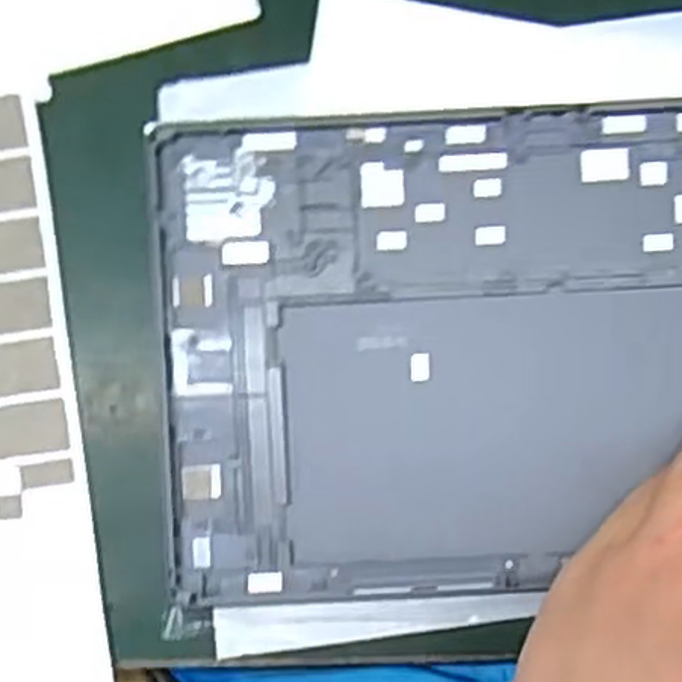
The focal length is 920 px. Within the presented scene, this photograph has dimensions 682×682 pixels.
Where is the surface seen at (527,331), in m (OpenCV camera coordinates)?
(0.066, -0.003, 0.323)

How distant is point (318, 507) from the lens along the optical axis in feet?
1.074

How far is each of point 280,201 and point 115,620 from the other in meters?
0.159

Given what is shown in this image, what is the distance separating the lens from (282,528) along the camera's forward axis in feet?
1.072

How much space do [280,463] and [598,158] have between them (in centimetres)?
15.5

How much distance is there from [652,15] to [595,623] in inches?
8.58

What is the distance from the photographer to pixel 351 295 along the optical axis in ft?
1.099

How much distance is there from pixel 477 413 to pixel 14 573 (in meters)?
0.173

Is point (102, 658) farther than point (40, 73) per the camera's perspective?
No

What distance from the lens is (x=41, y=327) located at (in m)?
0.356

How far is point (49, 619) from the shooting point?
33.9 cm

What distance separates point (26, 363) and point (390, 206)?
14.1 centimetres

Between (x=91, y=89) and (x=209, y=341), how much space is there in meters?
0.101

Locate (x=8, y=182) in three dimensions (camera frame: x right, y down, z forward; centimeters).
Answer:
(-11.6, -5.4, 36.8)

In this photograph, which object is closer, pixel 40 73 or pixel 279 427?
pixel 279 427

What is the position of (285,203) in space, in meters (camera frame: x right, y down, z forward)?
(-0.018, -0.047, 0.344)

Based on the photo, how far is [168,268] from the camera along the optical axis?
1.138 ft

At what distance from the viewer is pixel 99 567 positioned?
33.9 cm

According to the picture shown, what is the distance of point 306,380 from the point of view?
13.14 inches

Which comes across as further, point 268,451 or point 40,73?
point 40,73

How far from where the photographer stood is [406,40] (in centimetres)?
34.8
